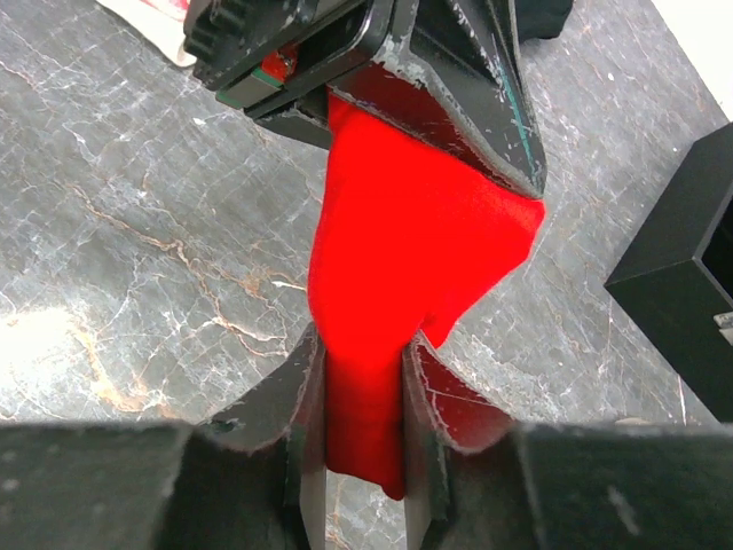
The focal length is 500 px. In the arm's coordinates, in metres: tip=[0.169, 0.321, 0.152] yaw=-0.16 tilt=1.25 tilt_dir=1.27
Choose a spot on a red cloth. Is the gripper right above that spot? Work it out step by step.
Red cloth: pixel (426, 232)
Spot straight below the gripper: (366, 332)
Error right in the image ≈ 0.001 m
Error up in the image ≈ 0.018 m
Image right, in the arm's axes = (cos(yaw), sin(yaw)) = (cos(-0.16), sin(-0.16)) = (0.987, -0.159)
Image up, in the arm's axes = (-sin(yaw), cos(yaw)) = (0.159, 0.987)
Move = error right × image right + error up × image up = 0.001 × (0.987, -0.159) + 0.018 × (0.159, 0.987) = (0.004, 0.018) m
Target = tip + move = (0.169, 0.321) + (0.004, 0.018) = (0.173, 0.339) m
Distance to move = √(0.004² + 0.018²) = 0.018 m
Lined up (within 0.02 m)? 0.018 < 0.02, so yes
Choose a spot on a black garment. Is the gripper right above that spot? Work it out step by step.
Black garment: pixel (548, 28)
Spot straight below the gripper: (366, 332)
Error right in the image ≈ 0.210 m
Error up in the image ≈ 0.305 m
Image right, in the arm's axes = (cos(yaw), sin(yaw)) = (cos(-0.16), sin(-0.16)) = (0.987, -0.159)
Image up, in the arm's axes = (-sin(yaw), cos(yaw)) = (0.159, 0.987)
Move = error right × image right + error up × image up = 0.210 × (0.987, -0.159) + 0.305 × (0.159, 0.987) = (0.256, 0.268) m
Target = tip + move = (0.169, 0.321) + (0.256, 0.268) = (0.425, 0.589) m
Distance to move = √(0.256² + 0.268²) = 0.371 m
Lined up (within 0.02 m)? 0.371 ≥ 0.02, so no
